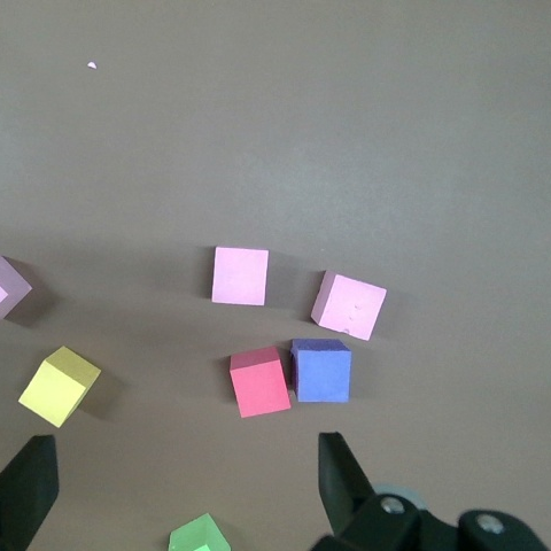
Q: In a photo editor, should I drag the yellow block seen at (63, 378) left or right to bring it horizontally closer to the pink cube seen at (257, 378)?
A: Right.
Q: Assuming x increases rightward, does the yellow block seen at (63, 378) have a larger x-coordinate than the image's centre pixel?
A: No.
